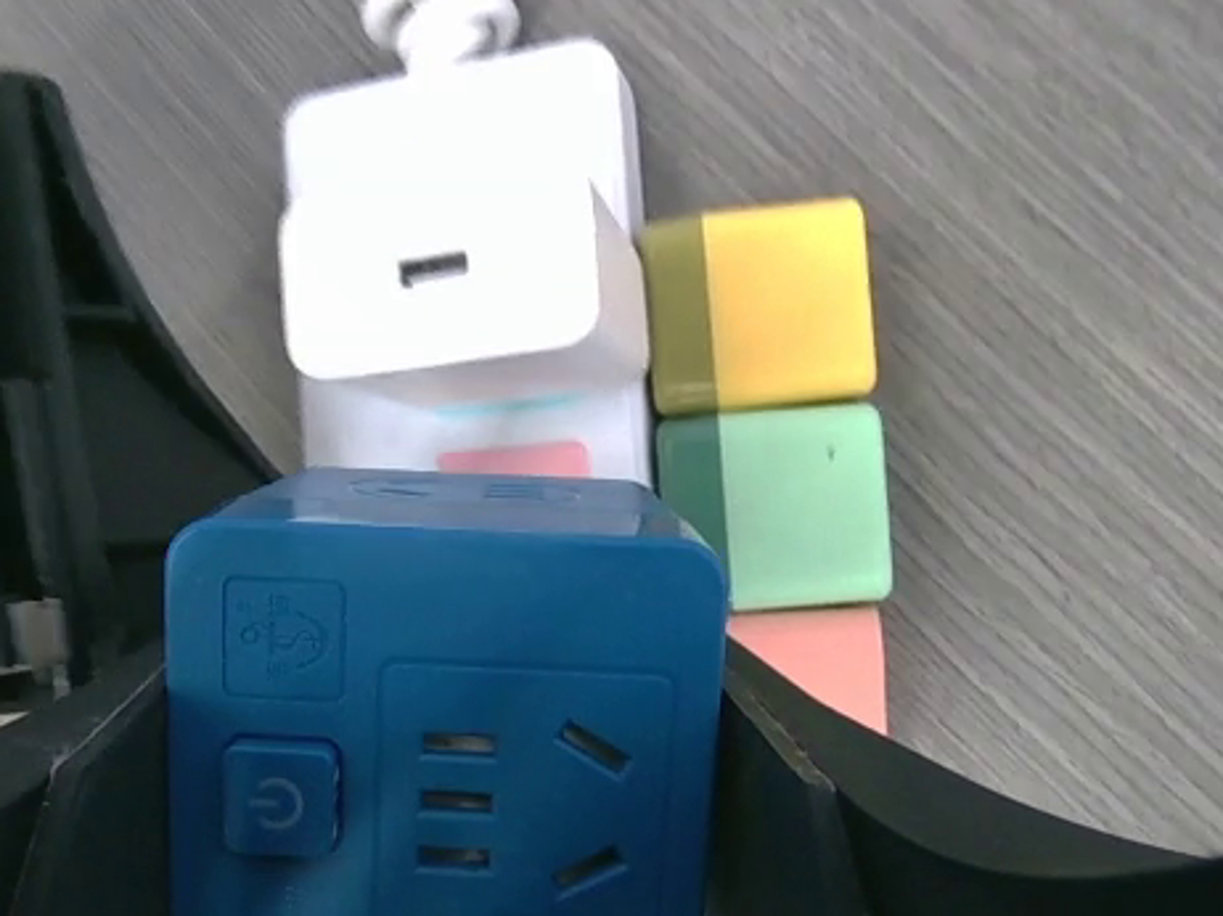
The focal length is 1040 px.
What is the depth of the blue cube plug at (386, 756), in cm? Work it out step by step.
Actual size ≈ 5.8 cm
Endpoints: (170, 744), (709, 776)
Apparent size = sqrt((709 - 170)^2 + (776 - 744)^2) = 540 px
Depth = focal length * actual size / apparent size = 1040 * 5.8 / 540 = 11.2 cm
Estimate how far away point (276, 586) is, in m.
0.11
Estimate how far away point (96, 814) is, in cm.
9.2
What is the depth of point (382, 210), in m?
0.17
